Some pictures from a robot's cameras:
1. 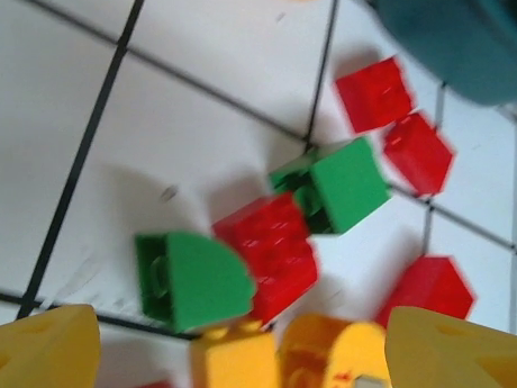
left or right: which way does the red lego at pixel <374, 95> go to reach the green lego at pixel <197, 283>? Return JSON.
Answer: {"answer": "left"}
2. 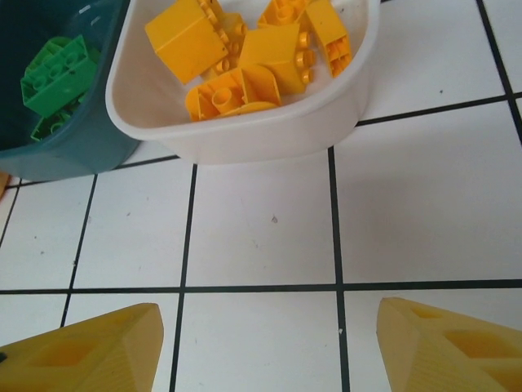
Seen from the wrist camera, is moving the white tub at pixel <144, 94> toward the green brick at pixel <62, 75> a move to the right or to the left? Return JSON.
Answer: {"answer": "left"}
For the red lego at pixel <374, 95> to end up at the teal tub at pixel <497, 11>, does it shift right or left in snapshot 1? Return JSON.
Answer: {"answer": "right"}
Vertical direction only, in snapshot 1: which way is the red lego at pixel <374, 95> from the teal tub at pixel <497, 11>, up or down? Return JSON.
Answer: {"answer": "down"}
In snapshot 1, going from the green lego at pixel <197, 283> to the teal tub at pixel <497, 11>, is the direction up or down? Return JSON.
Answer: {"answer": "up"}
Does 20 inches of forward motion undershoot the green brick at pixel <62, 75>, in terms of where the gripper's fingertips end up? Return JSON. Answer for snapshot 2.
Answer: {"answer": false}
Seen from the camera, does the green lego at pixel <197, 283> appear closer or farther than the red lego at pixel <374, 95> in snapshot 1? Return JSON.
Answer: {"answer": "closer"}
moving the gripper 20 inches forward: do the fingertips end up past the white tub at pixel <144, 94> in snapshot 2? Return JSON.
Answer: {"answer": true}
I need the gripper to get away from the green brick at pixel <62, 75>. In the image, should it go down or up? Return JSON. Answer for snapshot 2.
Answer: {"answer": "down"}
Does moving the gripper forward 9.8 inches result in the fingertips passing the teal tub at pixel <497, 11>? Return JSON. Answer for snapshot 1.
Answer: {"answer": true}
